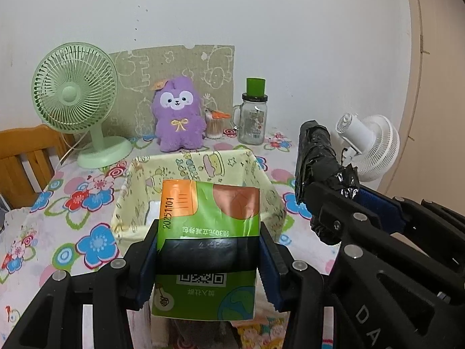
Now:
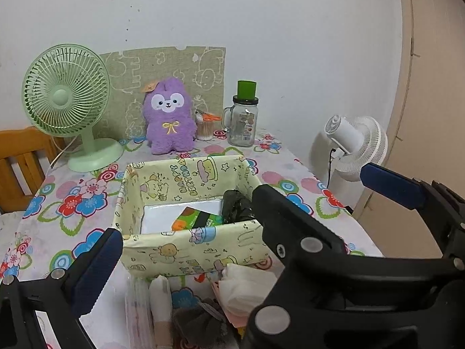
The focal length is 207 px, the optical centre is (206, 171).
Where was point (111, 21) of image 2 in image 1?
[119, 21]
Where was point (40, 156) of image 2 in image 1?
[50, 154]
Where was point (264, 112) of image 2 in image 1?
[274, 110]
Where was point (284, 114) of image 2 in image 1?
[295, 113]
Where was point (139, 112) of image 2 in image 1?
[149, 110]
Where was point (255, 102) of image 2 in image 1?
[265, 99]
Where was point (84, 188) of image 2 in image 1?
[92, 184]
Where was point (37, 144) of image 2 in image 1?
[48, 142]
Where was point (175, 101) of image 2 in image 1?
[184, 99]
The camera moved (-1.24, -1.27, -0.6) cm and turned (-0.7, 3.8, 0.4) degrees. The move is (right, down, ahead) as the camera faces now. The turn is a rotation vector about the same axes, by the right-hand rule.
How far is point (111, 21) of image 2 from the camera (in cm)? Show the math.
In image 1: (119, 21)
Lens distortion: too large to triangulate
Estimated depth ≈ 43.4 cm
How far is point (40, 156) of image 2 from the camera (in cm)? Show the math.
In image 1: (50, 154)
Lens distortion: too large to triangulate
Estimated depth ≈ 57.3 cm
